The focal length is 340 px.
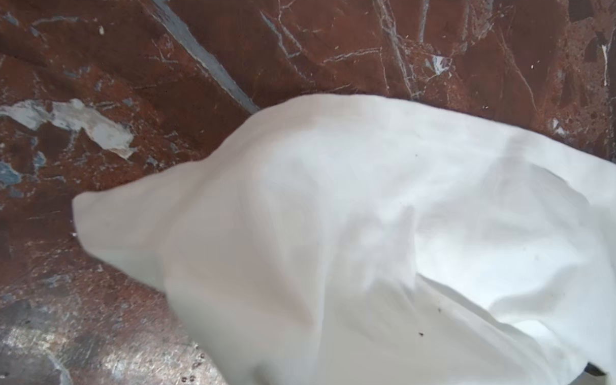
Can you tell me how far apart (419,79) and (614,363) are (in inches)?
8.86

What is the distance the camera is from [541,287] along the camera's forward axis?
22.7cm

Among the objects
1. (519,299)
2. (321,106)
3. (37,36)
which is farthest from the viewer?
(519,299)

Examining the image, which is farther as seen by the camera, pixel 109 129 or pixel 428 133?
pixel 428 133

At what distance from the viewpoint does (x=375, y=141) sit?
0.604 ft

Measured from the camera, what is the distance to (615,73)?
0.914ft

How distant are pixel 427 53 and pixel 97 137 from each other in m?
0.176

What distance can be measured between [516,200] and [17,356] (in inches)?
10.75

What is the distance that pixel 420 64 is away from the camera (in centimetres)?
20.4

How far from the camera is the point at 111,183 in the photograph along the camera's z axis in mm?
141

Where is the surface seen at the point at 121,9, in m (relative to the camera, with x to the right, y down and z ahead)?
(-0.077, -0.070, 0.141)

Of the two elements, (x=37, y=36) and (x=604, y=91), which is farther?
(x=604, y=91)

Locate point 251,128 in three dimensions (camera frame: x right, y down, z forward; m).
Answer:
(-0.027, -0.027, 0.160)

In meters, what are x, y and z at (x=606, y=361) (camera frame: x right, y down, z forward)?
(0.201, 0.108, 0.238)

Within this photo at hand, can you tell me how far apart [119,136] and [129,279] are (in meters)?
0.058

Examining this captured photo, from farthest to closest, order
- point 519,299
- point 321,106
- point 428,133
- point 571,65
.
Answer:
point 571,65, point 519,299, point 428,133, point 321,106

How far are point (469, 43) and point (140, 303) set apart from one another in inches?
8.91

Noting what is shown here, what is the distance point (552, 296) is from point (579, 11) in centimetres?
18.1

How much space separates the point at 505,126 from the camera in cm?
22.8

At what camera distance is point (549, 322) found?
22.6cm

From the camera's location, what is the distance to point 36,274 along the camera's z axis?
0.427 feet

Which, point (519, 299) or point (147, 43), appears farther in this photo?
point (519, 299)

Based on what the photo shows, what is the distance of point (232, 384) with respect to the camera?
0.301ft
